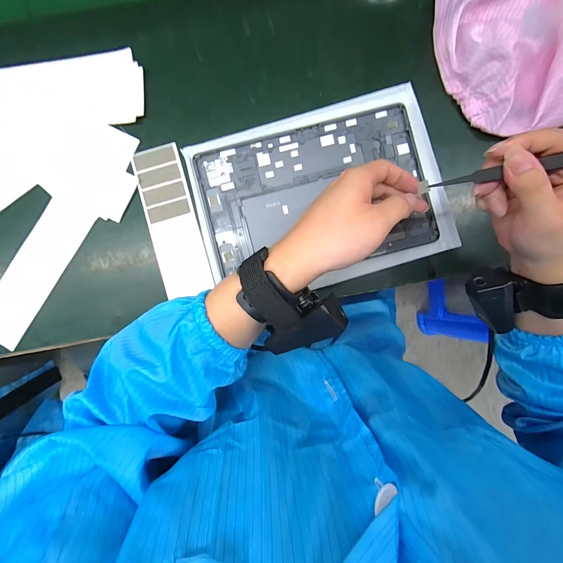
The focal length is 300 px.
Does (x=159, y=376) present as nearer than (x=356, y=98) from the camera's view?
Yes

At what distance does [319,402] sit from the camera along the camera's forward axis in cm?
29.5

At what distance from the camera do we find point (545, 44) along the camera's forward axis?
1.024 ft

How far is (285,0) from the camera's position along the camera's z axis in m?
0.341

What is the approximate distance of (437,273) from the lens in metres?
0.355

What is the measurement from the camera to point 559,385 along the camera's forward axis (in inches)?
11.67

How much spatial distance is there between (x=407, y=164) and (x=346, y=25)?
18.1cm

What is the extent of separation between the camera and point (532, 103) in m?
0.330

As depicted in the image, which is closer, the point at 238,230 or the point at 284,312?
the point at 284,312

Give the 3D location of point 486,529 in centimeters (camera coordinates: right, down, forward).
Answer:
(11.3, 13.6, 17.4)

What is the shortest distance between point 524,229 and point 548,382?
178 millimetres

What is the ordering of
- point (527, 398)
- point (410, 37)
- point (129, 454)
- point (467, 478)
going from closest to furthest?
point (467, 478)
point (129, 454)
point (527, 398)
point (410, 37)

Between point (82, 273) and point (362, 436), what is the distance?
345 millimetres

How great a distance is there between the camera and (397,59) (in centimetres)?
34.6

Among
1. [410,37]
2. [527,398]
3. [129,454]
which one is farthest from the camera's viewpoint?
[410,37]

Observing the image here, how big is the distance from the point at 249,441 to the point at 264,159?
288 millimetres

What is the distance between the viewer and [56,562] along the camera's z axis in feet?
0.610

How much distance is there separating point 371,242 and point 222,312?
125 mm

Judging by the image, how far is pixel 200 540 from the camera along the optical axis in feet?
0.579

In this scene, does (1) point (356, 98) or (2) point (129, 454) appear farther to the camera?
(1) point (356, 98)

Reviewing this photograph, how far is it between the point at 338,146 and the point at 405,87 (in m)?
0.106

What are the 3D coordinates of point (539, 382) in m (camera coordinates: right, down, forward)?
(0.262, 0.100, 0.308)

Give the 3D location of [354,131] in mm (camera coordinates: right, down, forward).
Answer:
(88, -180, 348)
